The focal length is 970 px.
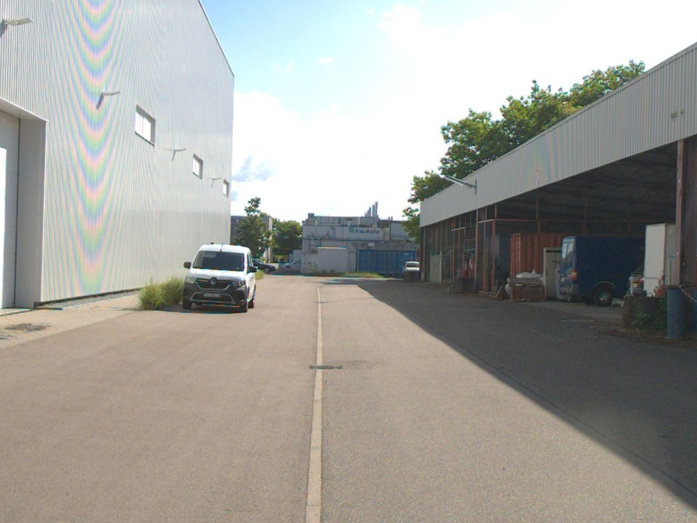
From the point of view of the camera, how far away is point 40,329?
18.1 m

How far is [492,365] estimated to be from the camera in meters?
14.3

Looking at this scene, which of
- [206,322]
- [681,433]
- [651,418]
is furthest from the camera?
[206,322]

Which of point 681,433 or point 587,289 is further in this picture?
point 587,289

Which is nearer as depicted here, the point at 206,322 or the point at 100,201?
the point at 206,322

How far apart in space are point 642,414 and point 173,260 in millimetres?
36976

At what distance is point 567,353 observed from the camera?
625 inches

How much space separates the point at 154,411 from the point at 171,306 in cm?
1843

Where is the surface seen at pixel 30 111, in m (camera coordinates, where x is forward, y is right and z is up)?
(22.31, -7.34, 3.30)

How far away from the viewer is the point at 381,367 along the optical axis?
48.2 feet

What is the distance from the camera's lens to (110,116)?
3083 centimetres

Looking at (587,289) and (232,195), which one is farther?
(232,195)

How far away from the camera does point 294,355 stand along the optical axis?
16.3 m

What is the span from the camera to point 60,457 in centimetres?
723

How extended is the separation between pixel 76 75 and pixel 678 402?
66.6ft

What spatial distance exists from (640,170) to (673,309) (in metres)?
22.6

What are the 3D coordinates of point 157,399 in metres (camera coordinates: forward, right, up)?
(10.37, -2.04, -1.41)

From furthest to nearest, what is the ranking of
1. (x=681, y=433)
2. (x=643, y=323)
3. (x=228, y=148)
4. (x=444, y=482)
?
1. (x=228, y=148)
2. (x=643, y=323)
3. (x=681, y=433)
4. (x=444, y=482)

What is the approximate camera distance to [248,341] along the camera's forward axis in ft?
60.9

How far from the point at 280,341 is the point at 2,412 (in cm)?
1011

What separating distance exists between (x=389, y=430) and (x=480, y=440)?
37.6 inches

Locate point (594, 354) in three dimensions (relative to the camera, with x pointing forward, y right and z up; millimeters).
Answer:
(15819, 3976, -1432)

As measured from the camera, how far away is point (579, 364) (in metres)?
14.3
